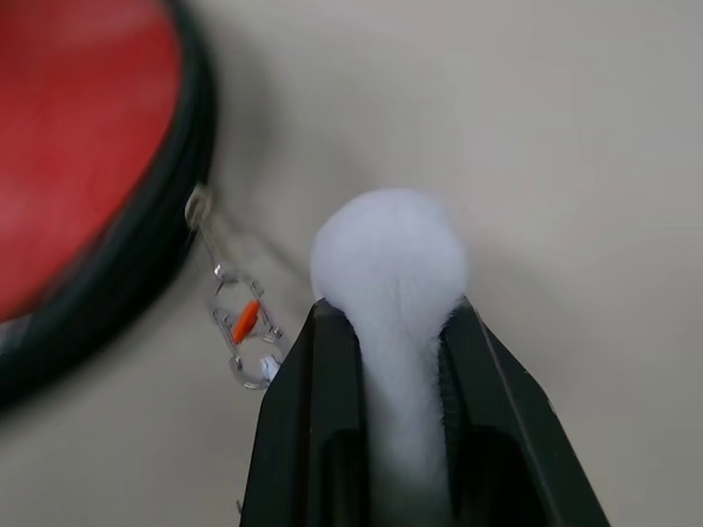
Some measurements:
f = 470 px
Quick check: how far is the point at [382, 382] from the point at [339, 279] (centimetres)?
1.9 centimeters.
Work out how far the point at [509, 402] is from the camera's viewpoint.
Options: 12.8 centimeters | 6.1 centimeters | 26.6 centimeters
6.1 centimeters
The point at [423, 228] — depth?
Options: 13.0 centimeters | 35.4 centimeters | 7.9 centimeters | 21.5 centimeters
7.9 centimeters
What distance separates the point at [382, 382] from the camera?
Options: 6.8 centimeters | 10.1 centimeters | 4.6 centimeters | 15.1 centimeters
6.8 centimeters
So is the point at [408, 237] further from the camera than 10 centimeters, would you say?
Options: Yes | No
No
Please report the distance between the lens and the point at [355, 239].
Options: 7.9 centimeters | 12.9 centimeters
7.9 centimeters
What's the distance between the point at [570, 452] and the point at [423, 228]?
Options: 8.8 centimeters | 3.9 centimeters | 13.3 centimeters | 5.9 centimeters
3.9 centimeters
